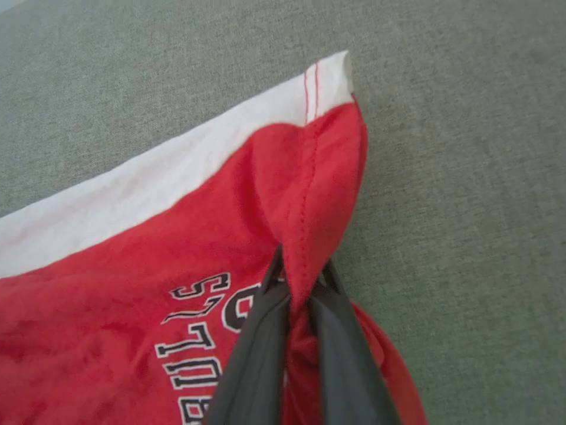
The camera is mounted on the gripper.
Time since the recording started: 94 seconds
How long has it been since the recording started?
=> It has been 94 seconds since the recording started.
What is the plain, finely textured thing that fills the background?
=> It is a grey-green surface that looks like woven fabric.
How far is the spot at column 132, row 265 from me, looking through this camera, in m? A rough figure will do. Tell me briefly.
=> Roughly 0.13 m from the viewpoint.
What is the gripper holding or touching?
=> Red fabric with white trim
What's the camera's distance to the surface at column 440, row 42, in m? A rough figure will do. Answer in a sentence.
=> The surface at column 440, row 42 sits about 0.14 m away.
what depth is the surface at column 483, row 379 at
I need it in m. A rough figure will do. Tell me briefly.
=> Approximately 0.10 m.
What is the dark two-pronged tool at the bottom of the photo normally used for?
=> It is used for grasping and holding objects.
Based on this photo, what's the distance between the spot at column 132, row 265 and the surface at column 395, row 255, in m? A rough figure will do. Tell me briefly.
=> Estimated: 0.11 m.
